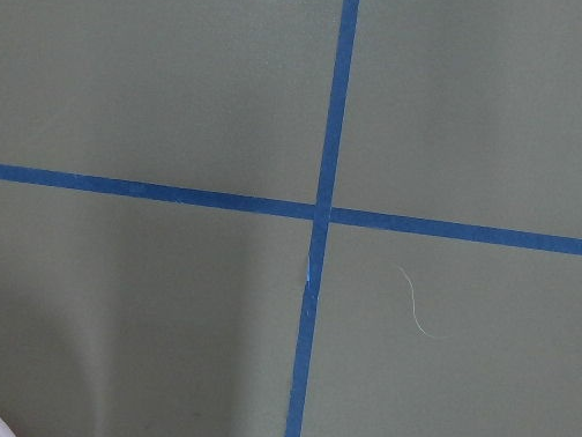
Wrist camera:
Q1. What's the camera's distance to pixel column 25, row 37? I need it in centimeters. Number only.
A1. 35.0

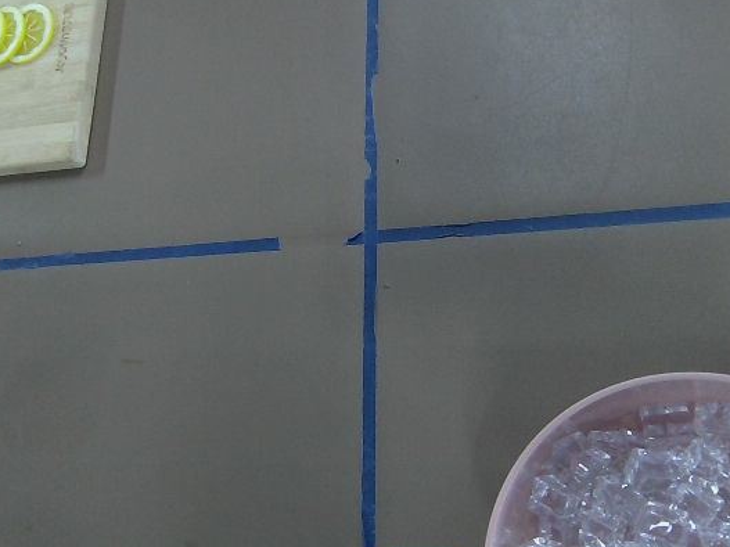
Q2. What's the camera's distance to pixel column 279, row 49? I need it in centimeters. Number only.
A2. 53.1

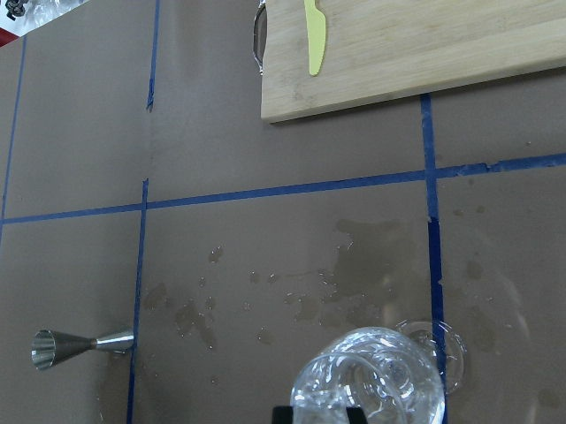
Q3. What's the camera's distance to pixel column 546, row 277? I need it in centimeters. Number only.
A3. 33.6

